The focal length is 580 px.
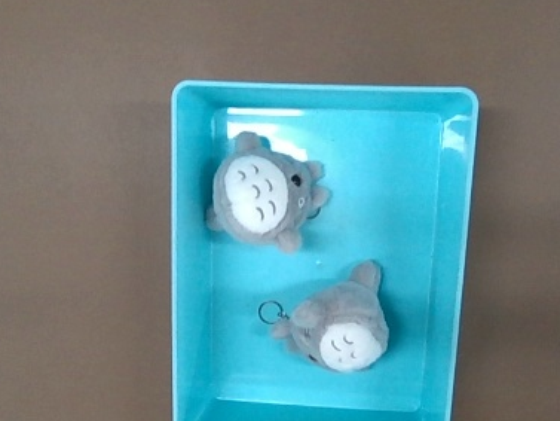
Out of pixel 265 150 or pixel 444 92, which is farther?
pixel 265 150

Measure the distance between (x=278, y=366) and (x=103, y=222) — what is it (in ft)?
0.765

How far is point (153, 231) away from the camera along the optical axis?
59.1 centimetres

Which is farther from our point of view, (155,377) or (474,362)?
(155,377)

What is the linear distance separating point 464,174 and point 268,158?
0.169m

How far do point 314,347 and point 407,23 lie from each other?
12.25 inches

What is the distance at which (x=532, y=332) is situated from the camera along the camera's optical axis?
555 millimetres

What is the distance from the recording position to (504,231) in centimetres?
55.2

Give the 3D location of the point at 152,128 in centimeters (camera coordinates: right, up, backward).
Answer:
(-12.5, 7.9, -58.3)

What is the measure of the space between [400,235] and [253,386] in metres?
0.219

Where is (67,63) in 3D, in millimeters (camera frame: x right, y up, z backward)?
(-207, 142, -587)

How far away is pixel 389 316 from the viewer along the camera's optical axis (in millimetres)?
574

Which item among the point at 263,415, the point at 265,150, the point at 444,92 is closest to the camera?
the point at 444,92

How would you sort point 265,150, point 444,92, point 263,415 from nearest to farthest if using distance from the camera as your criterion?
point 444,92
point 265,150
point 263,415

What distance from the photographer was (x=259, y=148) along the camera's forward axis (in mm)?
532

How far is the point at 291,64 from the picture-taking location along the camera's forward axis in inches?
22.18

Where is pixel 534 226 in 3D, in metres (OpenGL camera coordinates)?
(0.246, -0.016, -0.548)

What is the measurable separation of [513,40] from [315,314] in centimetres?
30.9

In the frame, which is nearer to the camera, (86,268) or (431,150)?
(431,150)

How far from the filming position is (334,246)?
57.5 cm

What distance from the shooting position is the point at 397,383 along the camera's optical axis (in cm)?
57.6

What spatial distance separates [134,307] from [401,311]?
0.276 m

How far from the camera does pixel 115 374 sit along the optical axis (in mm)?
607
